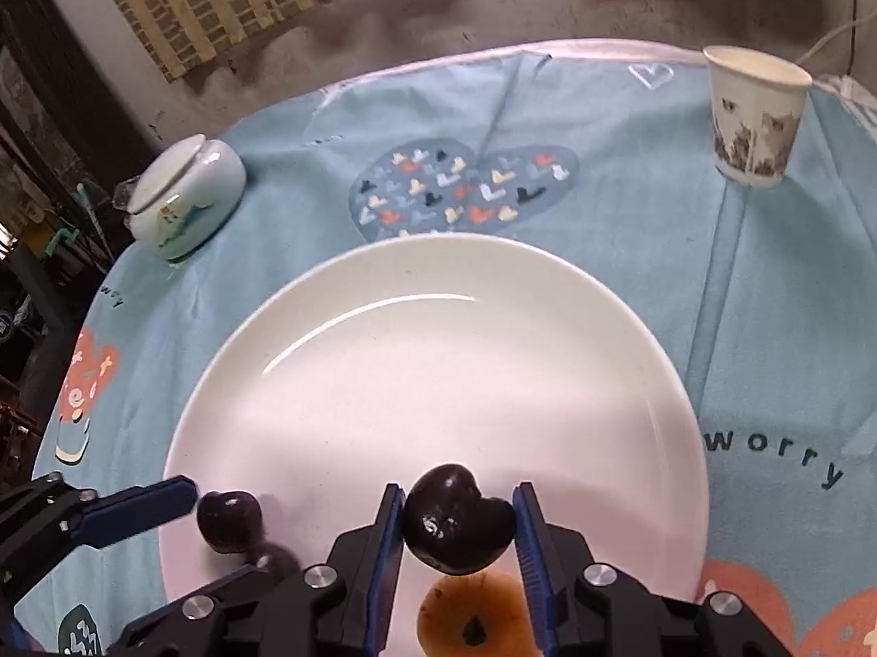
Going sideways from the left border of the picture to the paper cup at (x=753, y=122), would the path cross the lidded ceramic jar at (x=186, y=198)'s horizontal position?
Yes
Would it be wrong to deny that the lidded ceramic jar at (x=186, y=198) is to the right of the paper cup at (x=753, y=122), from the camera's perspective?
No
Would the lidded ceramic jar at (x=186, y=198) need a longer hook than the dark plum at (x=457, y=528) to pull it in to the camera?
Yes
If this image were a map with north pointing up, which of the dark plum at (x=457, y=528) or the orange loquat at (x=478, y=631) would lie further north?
The dark plum
